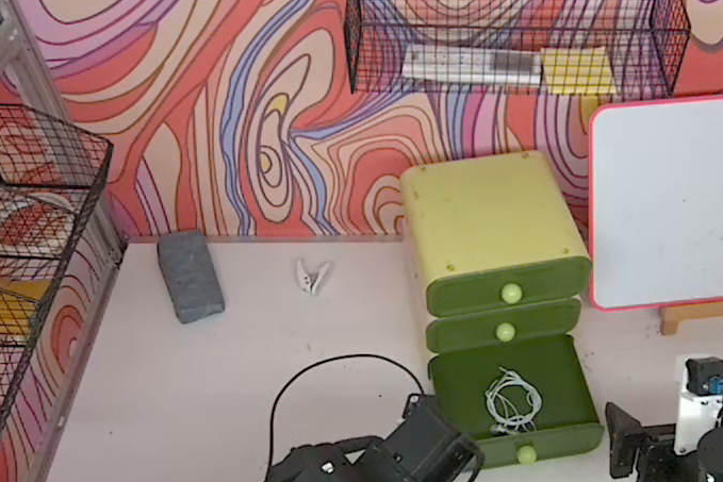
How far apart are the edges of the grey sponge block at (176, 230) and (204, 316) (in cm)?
16.2
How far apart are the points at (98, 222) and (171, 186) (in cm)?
13.1
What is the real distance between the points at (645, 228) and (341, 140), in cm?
44.9
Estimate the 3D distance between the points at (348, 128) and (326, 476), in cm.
67.8
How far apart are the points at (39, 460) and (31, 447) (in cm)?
2.1
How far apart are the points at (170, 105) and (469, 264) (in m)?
0.506
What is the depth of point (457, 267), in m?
0.885
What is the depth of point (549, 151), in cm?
114.9
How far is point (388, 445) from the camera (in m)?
0.605
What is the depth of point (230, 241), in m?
1.261
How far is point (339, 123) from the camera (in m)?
1.108
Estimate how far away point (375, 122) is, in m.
1.105
